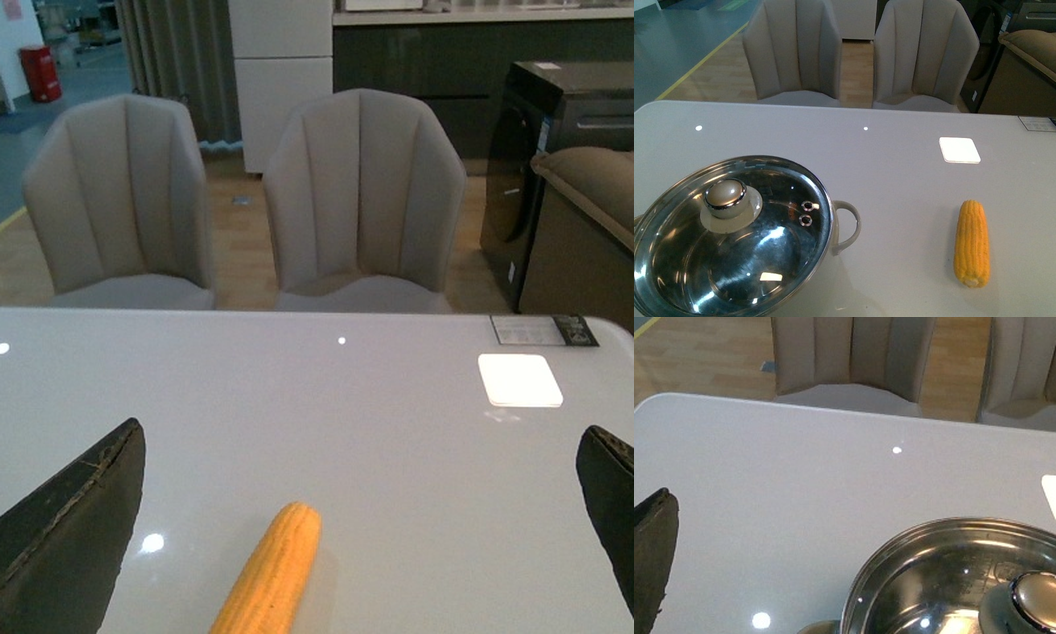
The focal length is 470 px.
**gripper to the knob at pixel 1048,607: go left or go right? Reply in plain English.**
To bring the tool in line with the knob at pixel 1048,607, nudge it right.

**The pot at pixel 921,616 right of the gripper? Answer yes or no.**
Yes

**After going 22 centimetres forward, am I still short of the pot at pixel 921,616? Answer yes or no.**
No

